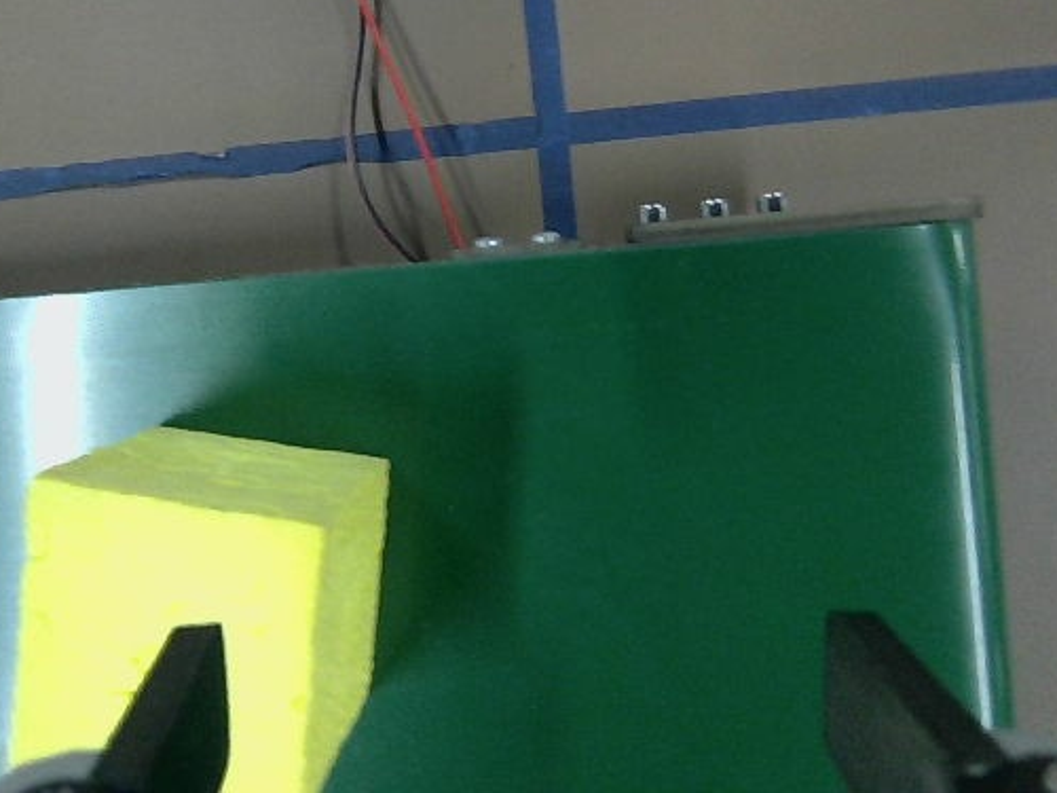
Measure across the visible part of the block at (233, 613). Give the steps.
Physical size ≈ 8.1 cm
Opposite edges: (22, 592), (377, 628)
Size in pixels = √((377 - 22)² + (628 - 592)²) = 357 px
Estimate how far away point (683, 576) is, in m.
0.233
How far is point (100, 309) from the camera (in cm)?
24.9
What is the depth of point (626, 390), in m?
0.233
